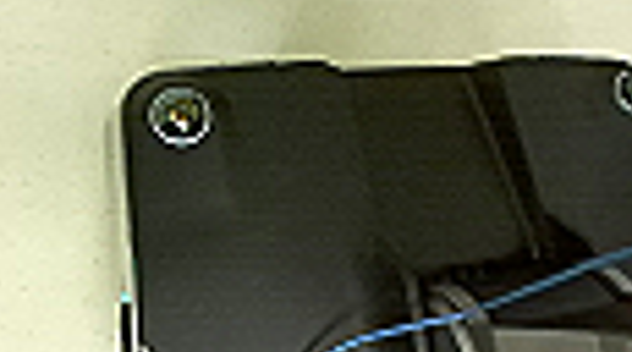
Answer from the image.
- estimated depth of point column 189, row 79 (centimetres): 46.7
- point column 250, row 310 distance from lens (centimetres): 42.3
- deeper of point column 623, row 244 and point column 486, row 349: point column 623, row 244
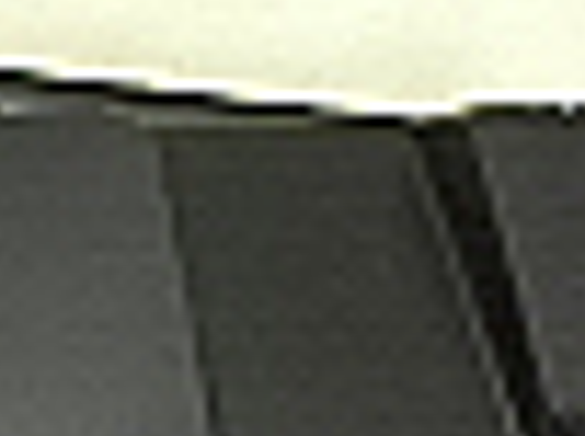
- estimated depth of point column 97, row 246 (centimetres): 49.0
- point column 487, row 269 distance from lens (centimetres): 59.2
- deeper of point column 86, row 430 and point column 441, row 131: point column 441, row 131
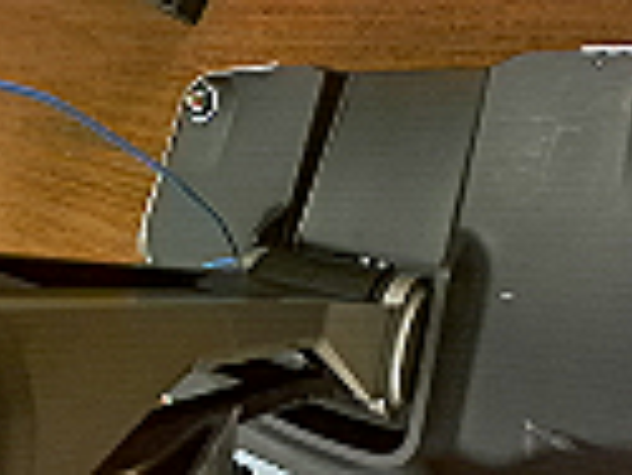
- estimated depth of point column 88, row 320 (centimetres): 15.0
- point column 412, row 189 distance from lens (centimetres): 50.2
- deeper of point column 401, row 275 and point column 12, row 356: point column 401, row 275
